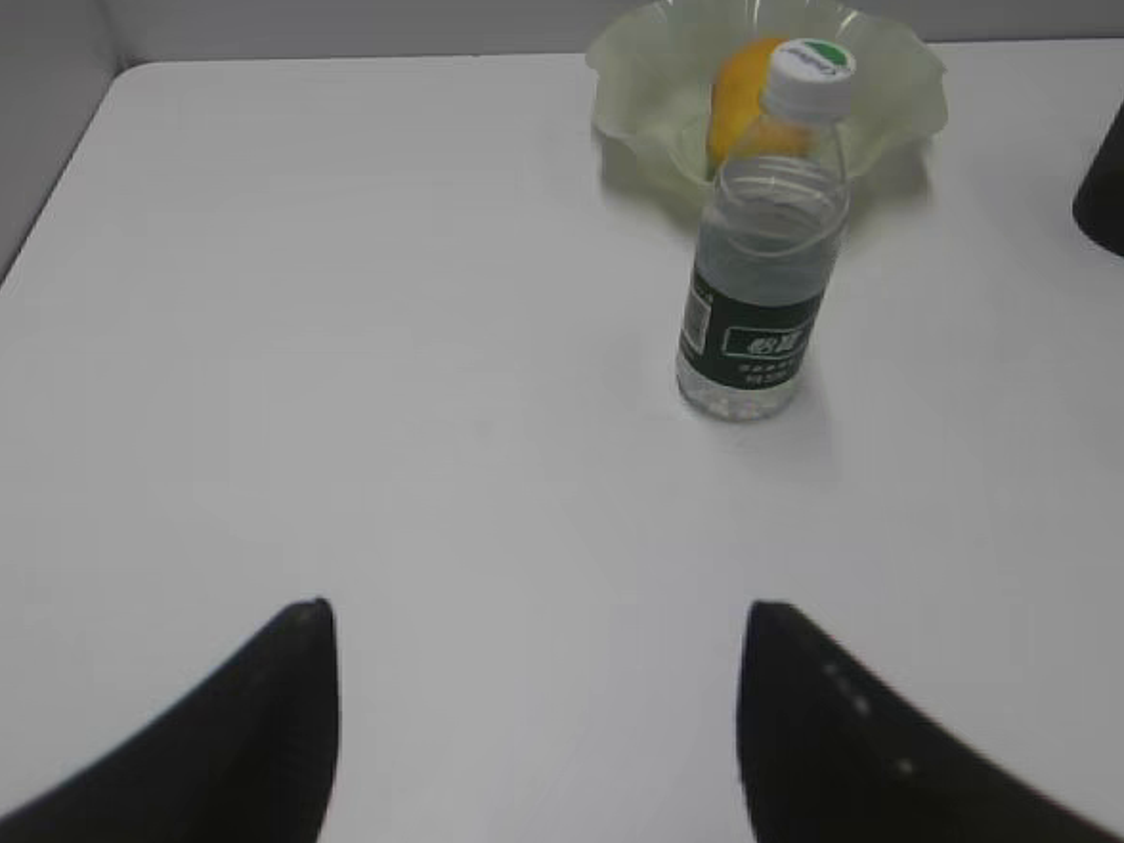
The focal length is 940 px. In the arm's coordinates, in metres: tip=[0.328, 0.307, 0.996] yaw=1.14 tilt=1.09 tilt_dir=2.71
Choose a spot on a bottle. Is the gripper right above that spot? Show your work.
Bottle: at (778, 201)
Where the gripper would land: below the picture
Gap right in the picture ~ 0.097 m
Gap up in the picture ~ 0.248 m
Picture right, in the arm's axes = (cos(yaw), sin(yaw)) = (cos(1.14), sin(1.14)) = (0.418, 0.909)
Picture up, in the arm's axes = (-sin(yaw), cos(yaw)) = (-0.909, 0.418)
Move = gap right * picture right + gap up * picture up = 0.097 * (0.418, 0.909) + 0.248 * (-0.909, 0.418) = (-0.185, 0.192) m
Target = tip + move = (0.328, 0.307) + (-0.185, 0.192) = (0.143, 0.499) m
Length of the move = sqrt((-0.185)**2 + 0.192**2) = 0.267 m
Lined up (within 0.02 m)? 0.267 >= 0.02, so no
